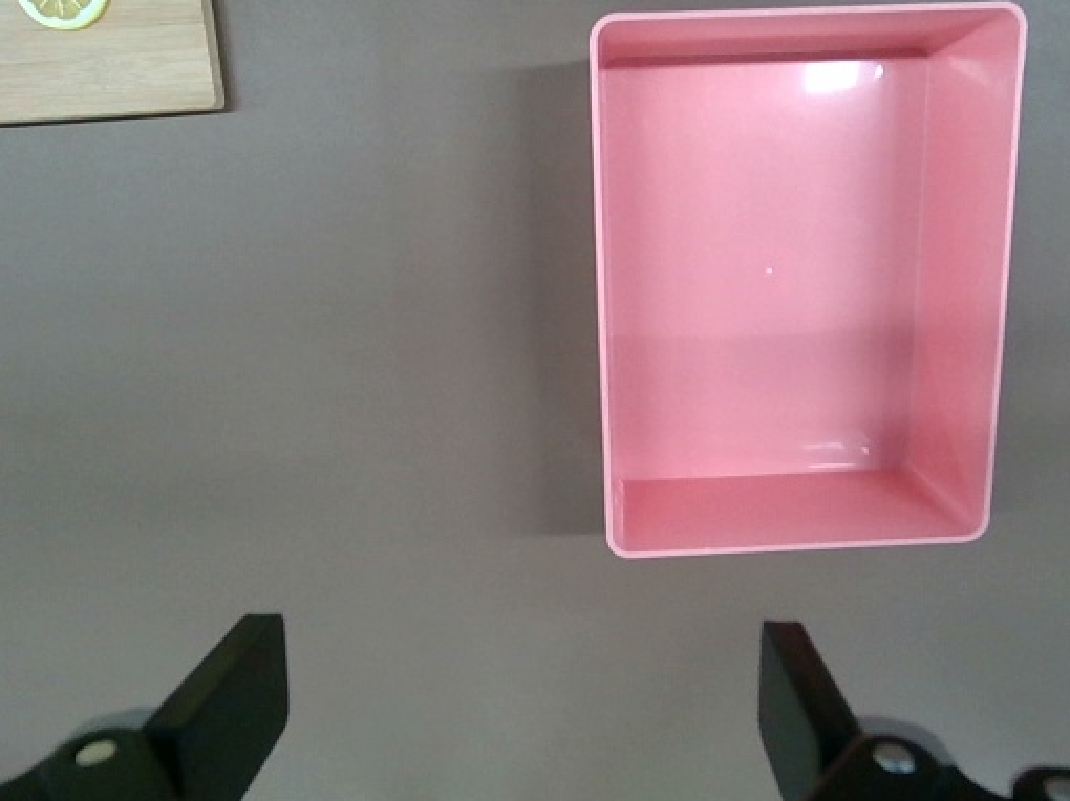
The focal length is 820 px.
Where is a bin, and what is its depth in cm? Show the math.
Location: (804, 527)
Opposite edges: (806, 8), (823, 545)
Span in pixels = sqrt((823 - 806)^2 + (545 - 8)^2) = 537 px
Actual span ≈ 32.4 cm
Depth = focal length * actual span / span in pixels = 820 * 32.4 / 537 = 49.5 cm
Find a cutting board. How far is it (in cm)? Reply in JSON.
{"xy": [116, 22], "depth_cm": 51.5}
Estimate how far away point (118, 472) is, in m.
0.591
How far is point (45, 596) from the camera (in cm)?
61.1
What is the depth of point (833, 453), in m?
0.601
